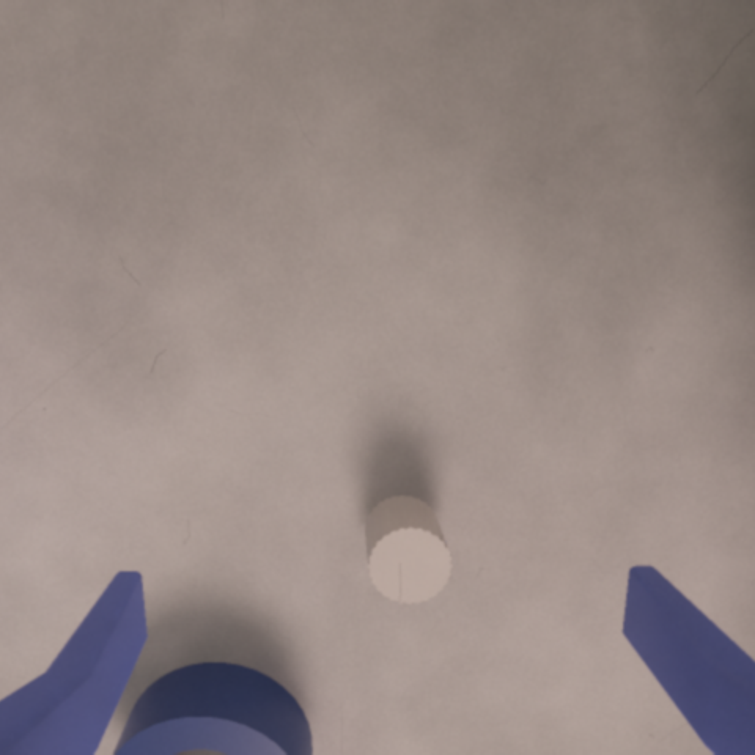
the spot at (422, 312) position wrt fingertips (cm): right 1 / up 5 / forward 3
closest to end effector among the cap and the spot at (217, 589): cap
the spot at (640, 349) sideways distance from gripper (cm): right 6
